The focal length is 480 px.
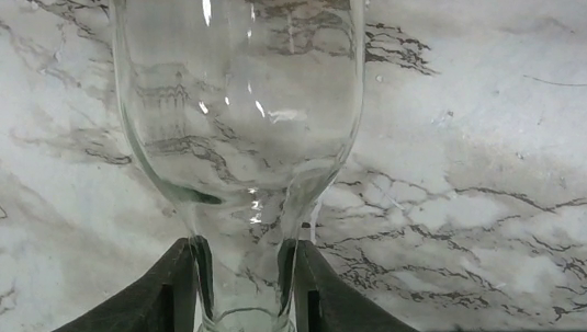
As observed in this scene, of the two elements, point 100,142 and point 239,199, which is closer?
point 239,199

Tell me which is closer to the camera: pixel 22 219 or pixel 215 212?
pixel 215 212

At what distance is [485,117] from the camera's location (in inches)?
7.29

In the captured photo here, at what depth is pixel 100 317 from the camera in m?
0.083

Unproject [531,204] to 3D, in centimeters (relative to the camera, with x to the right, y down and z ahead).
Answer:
(9.1, 1.5, 18.6)

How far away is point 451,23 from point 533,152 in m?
0.058

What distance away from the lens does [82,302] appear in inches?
8.17

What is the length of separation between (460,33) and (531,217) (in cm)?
7.5

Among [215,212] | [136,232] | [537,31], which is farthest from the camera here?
[136,232]

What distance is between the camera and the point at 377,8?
0.185 meters

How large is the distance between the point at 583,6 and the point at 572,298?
0.110 metres

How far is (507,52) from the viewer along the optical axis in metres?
0.183

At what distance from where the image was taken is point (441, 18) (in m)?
0.184

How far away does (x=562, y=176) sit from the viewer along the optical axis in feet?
0.606

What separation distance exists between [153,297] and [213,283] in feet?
0.145

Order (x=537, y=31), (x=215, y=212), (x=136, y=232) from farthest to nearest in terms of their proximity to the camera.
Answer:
(x=136, y=232)
(x=537, y=31)
(x=215, y=212)

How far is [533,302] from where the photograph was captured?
0.622 feet

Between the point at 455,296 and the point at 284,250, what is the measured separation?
3.56 inches

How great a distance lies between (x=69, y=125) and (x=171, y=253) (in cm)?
10.7

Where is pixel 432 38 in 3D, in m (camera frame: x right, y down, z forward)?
(0.052, -0.048, 0.184)

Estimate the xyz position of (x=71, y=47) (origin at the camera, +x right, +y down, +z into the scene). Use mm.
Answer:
(-94, -50, 197)

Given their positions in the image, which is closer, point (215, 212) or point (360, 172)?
point (215, 212)

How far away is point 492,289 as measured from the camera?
0.191 metres
